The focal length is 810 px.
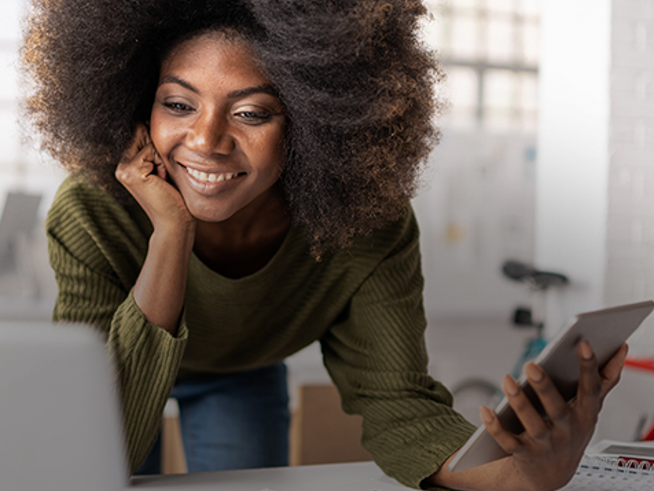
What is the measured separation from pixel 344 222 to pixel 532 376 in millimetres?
427

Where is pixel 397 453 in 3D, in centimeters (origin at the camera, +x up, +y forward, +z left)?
(-26, 103, -9)

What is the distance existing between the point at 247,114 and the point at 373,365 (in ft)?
1.31

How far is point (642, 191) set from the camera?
3.33 m

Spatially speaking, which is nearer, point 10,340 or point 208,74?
point 10,340

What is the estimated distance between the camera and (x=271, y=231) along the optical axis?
4.20ft

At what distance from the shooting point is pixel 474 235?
4.82 metres

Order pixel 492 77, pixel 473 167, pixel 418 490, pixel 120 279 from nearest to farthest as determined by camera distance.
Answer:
pixel 418 490 < pixel 120 279 < pixel 473 167 < pixel 492 77

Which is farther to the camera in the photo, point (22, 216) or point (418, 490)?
point (22, 216)

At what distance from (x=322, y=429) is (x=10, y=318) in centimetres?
122

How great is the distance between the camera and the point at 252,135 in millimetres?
1063

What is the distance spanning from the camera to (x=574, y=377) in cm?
91

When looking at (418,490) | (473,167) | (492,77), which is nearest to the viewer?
(418,490)

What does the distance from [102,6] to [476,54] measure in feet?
18.7

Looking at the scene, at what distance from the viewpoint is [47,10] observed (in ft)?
3.82

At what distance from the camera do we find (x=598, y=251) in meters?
3.30

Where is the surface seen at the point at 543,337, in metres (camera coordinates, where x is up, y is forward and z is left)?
(-0.39, 3.50, -0.92)

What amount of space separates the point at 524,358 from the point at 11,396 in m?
3.45

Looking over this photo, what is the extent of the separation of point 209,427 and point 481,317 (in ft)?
11.9

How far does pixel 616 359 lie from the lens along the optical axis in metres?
0.92

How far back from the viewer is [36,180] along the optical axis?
5745mm

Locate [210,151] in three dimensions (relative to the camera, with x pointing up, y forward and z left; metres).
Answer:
(0.12, 1.03, 0.15)
